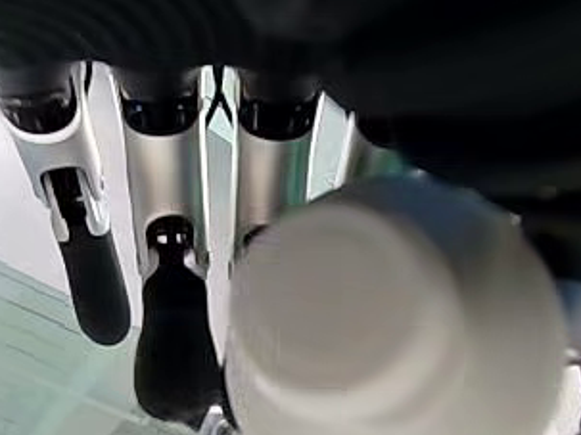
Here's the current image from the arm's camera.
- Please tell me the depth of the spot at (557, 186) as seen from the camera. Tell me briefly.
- The camera is 6.8 centimeters from the spot at (557, 186).
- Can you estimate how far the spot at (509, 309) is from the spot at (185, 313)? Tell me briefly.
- The distance is about 9.8 centimeters.
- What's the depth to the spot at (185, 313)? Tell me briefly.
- 15.0 centimeters from the camera.
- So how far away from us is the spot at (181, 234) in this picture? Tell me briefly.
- Roughly 16.1 centimeters from the viewpoint.
